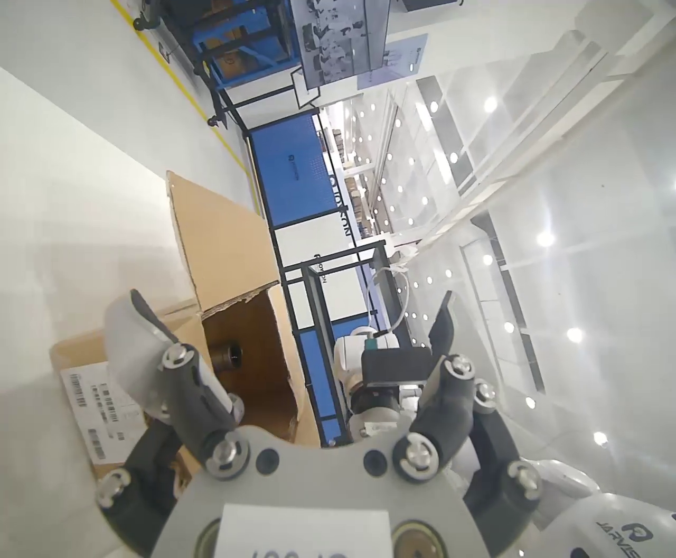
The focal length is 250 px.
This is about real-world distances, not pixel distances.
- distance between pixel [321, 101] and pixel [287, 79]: 54 centimetres
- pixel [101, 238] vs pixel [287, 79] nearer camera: pixel [101, 238]
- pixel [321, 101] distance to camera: 328 centimetres
